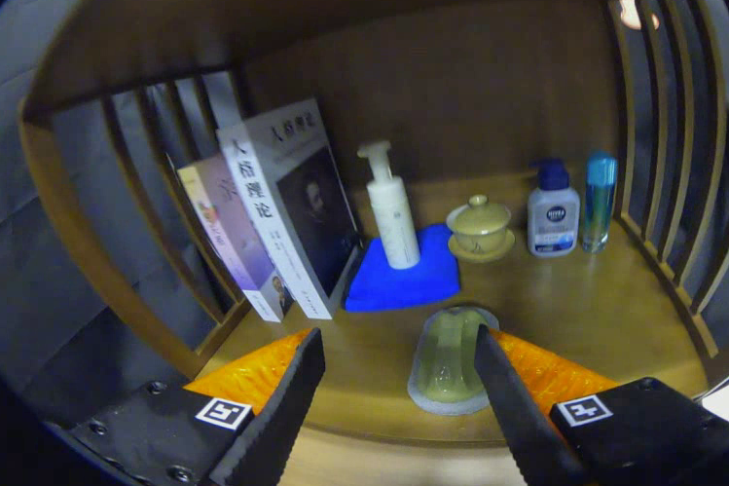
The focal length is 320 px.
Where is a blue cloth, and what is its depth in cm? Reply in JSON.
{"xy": [384, 289], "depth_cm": 35.3}
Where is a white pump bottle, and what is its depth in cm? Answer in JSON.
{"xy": [389, 202], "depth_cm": 36.1}
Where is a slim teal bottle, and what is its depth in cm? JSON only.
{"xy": [601, 165], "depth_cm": 29.8}
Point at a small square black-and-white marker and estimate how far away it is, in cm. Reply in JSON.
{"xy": [584, 411], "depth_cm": 5.8}
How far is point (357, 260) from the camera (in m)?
0.441
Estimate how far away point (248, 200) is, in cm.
27.9
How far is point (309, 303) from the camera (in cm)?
33.6
